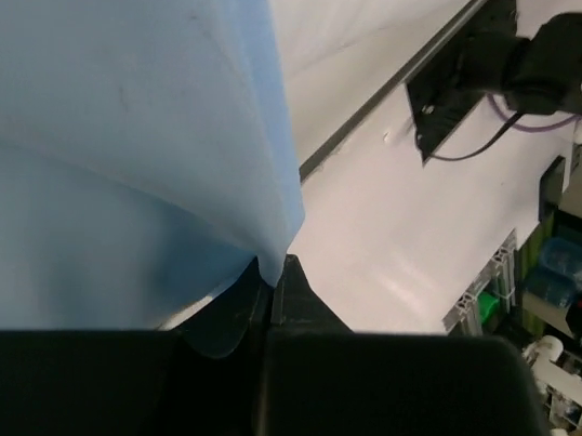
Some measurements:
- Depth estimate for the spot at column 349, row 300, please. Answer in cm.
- 54.2 cm
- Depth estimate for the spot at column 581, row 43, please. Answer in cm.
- 36.8 cm
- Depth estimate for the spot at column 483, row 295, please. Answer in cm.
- 87.1 cm
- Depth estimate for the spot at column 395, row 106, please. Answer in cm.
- 43.8 cm
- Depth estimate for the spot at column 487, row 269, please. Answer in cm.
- 82.7 cm
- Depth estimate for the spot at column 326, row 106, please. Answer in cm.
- 38.2 cm
